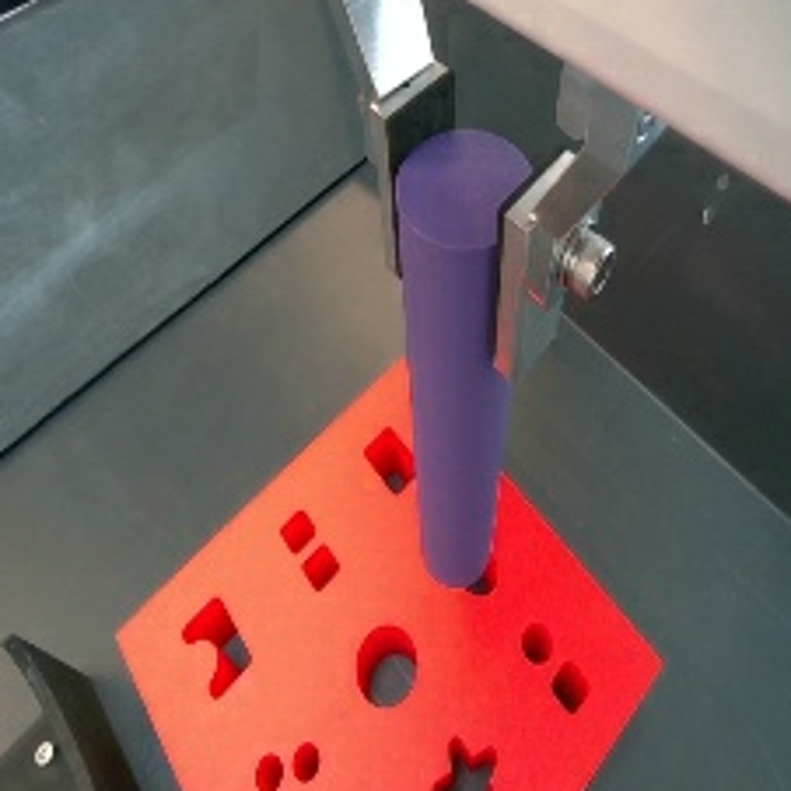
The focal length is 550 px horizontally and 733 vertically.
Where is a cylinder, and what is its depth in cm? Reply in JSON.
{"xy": [449, 379], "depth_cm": 14.2}
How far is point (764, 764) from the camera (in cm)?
33.4
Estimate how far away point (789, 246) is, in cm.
30.7
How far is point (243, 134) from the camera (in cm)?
50.7
